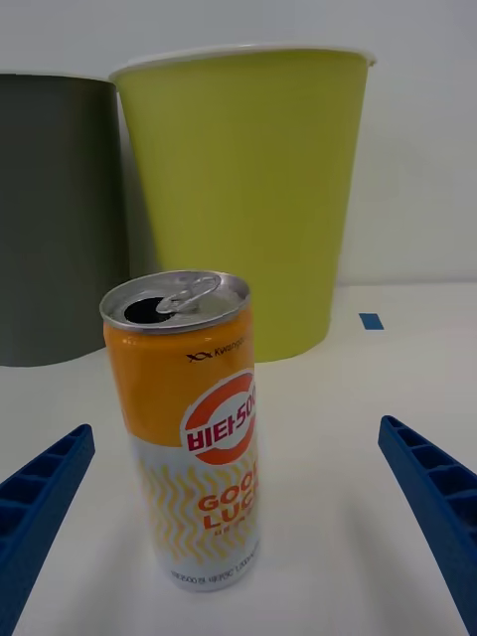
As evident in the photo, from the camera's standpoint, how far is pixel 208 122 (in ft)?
0.812

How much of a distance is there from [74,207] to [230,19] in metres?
0.253

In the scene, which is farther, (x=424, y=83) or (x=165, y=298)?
(x=424, y=83)

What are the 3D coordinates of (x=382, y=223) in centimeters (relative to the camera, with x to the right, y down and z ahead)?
(17.6, -11.7, 46.5)

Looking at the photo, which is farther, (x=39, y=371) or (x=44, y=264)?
(x=39, y=371)

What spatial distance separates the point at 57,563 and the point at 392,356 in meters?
0.284

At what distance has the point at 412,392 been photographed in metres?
0.292

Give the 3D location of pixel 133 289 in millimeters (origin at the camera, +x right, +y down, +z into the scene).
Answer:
(-37, -12, 144)

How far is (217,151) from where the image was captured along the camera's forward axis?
257 mm

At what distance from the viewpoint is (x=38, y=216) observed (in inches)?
11.85

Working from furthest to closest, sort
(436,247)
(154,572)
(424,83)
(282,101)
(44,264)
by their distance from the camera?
(436,247), (424,83), (44,264), (282,101), (154,572)

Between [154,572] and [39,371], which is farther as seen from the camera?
[39,371]

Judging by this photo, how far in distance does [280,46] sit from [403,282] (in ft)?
1.150

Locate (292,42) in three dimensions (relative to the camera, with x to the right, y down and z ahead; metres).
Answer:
(0.059, -0.281, 0.389)

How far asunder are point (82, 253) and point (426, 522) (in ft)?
1.037

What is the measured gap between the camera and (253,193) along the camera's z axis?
0.887 ft

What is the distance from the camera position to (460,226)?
1.507 ft

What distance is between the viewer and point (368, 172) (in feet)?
1.442

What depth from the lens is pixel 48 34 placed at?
401 millimetres

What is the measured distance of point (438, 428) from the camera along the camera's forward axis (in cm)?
25.5

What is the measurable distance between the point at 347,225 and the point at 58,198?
321mm

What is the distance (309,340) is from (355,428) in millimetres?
110

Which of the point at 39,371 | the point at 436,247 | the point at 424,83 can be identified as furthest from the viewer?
the point at 436,247
